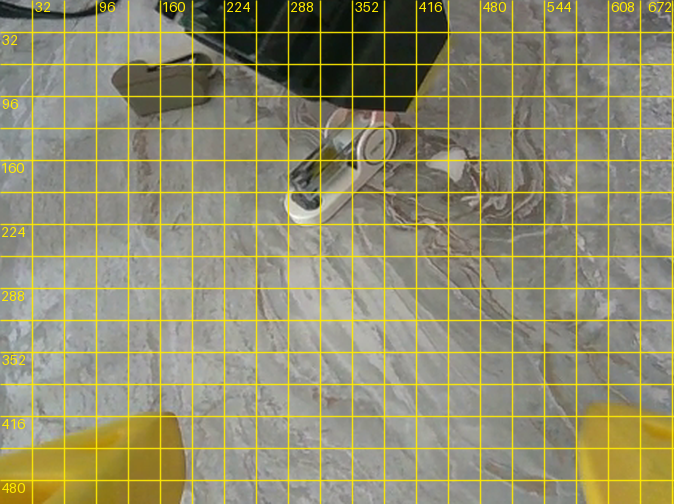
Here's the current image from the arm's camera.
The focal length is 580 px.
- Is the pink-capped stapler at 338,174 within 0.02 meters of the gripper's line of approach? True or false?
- false
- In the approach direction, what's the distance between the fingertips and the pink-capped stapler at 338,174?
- 0.201 meters or so.
